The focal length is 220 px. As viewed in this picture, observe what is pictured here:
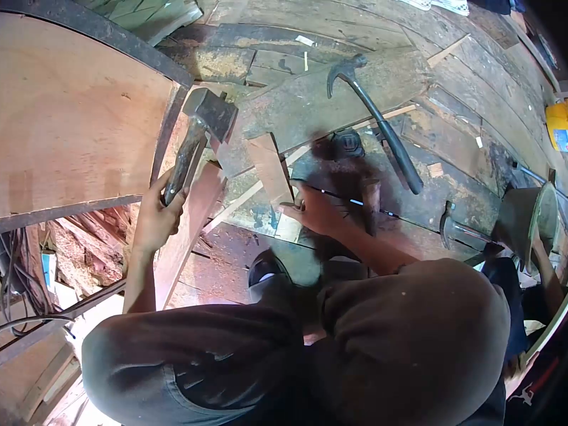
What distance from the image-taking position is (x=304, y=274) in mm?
546

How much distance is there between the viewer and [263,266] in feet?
1.702

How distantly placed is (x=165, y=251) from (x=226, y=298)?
0.217m

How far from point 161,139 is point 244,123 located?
21.2 cm

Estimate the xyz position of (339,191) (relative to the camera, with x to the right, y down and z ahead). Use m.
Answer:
(0.132, -0.051, 0.505)

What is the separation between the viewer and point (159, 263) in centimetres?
52.7

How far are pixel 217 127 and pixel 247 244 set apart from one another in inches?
12.01

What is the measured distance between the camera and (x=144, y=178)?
425 millimetres

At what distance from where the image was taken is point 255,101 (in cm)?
40.4

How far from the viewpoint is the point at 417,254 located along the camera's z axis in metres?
0.516

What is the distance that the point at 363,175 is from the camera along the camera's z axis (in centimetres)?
49.2

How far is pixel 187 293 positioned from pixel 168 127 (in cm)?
47.8

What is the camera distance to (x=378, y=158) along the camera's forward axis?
18.99 inches

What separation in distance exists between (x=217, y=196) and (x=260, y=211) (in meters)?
0.111

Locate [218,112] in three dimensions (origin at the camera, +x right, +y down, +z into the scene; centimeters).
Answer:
(-11.1, -17.7, 34.0)

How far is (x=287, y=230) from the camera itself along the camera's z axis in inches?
20.97

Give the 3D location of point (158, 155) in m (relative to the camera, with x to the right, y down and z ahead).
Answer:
(-0.300, -0.144, 0.455)

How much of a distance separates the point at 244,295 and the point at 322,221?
321 mm
